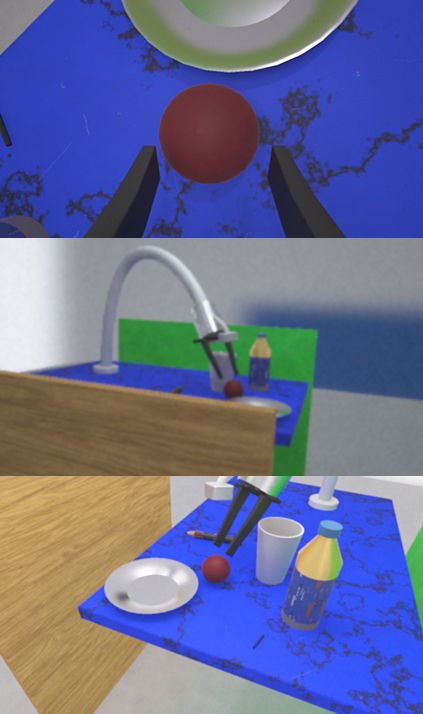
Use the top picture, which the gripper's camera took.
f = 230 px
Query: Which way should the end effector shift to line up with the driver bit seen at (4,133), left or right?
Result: left
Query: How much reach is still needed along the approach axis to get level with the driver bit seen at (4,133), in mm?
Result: ~79 mm
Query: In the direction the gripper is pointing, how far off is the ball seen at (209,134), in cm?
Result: ~1.3 cm
